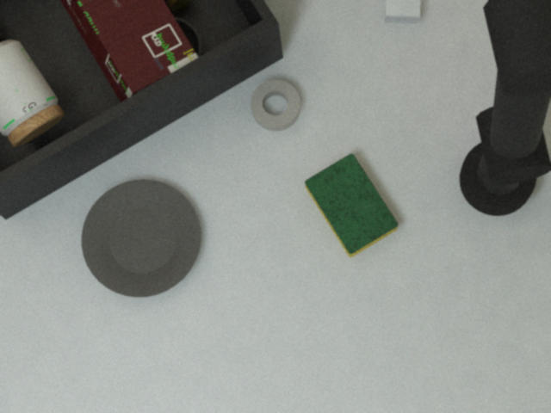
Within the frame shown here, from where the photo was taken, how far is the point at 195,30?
5.264 feet

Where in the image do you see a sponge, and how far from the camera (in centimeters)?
(351,205), 154.4 centimeters

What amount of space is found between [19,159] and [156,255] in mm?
214

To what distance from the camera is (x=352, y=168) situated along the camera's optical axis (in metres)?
1.555

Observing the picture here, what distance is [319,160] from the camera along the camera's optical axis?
62.50 inches

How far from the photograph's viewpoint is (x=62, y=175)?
155.9 cm

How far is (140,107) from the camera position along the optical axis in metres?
1.503

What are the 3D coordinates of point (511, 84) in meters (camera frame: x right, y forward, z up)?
(0.196, 1.068, 0.101)

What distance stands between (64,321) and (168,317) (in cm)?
12.7

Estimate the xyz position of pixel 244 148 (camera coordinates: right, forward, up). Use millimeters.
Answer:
(-39, 1596, 72)

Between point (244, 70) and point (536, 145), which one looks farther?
point (244, 70)

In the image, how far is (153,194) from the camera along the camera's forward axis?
1576mm

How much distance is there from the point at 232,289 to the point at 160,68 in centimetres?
27.9

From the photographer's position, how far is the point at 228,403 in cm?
152.5

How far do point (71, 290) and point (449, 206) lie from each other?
472mm

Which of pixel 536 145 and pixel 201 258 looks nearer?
pixel 536 145

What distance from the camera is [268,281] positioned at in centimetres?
155.6
